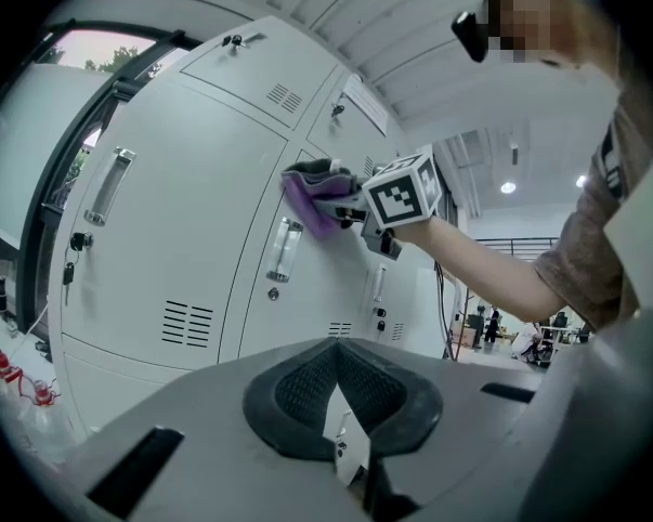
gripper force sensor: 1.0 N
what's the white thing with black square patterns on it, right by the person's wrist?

a cube with printed markers

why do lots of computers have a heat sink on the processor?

it draws heat away from the processor so it doesn't overheat.

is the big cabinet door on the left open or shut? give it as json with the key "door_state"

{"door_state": "shut"}

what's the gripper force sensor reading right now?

1.0 N

Quick check: how far is the spot at pixel (468,346) from the handle at (283,250)?

approx. 539.1 cm

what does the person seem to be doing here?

they seem to be wiping down the lockers with a cloth held in a gripper.

